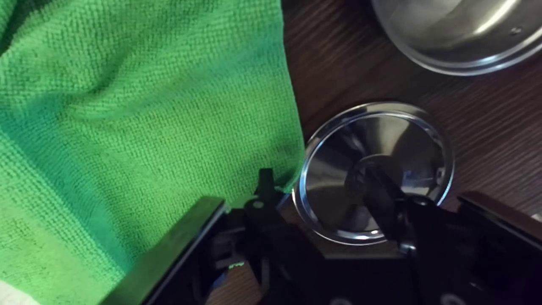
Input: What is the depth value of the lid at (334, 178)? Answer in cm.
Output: 18.2
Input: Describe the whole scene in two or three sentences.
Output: A textured green cloth covers the left side of a dark brown, wood-like surface. To its right is a round, shiny metal lid, with part of another metal object visible in the top right corner. Dark gripper parts reach in from the bottom of the view.
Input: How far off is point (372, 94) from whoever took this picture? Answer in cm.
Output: 16.9
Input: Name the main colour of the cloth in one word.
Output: Green
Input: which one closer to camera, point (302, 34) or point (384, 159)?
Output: point (302, 34)
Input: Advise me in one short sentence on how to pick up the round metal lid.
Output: Grip it firmly but gently, as its smooth metal surface could slip.
